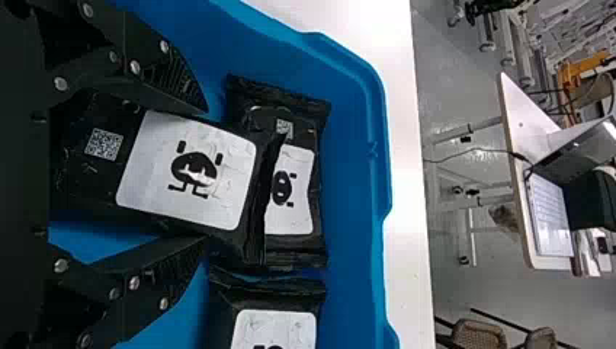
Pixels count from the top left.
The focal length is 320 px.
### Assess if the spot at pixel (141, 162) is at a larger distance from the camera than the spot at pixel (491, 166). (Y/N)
N.

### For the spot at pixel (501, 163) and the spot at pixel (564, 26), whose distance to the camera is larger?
The spot at pixel (564, 26).

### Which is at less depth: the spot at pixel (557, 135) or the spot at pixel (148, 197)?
The spot at pixel (148, 197).

